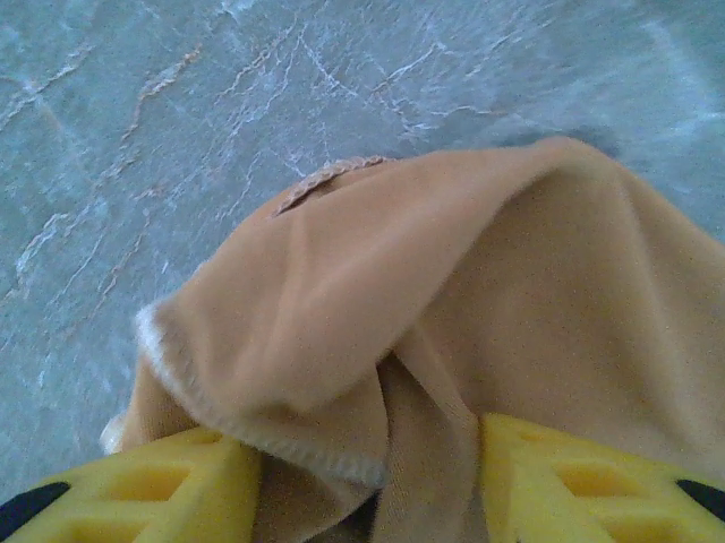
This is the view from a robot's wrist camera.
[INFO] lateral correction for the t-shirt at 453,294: right: 0.017 meters
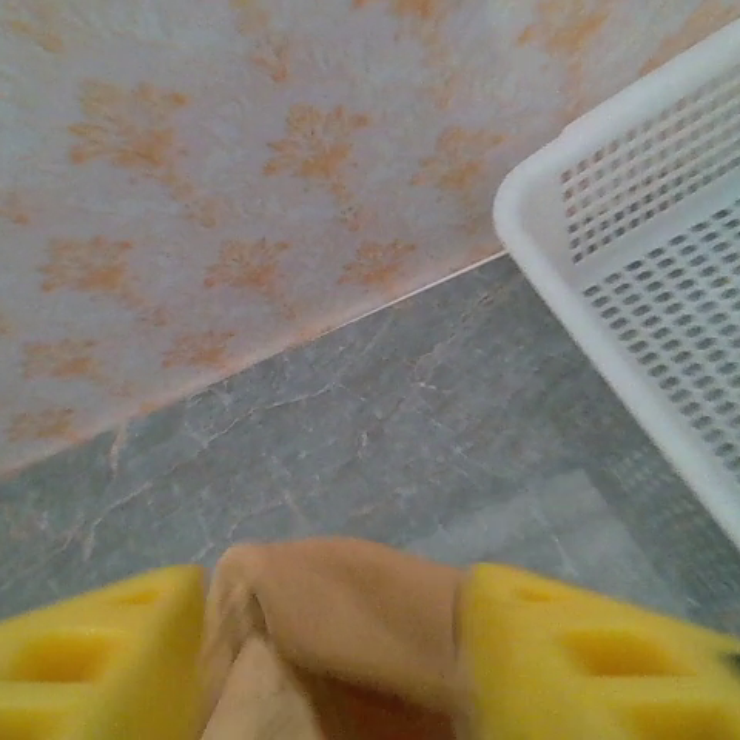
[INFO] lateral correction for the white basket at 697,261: right: 0.234 meters
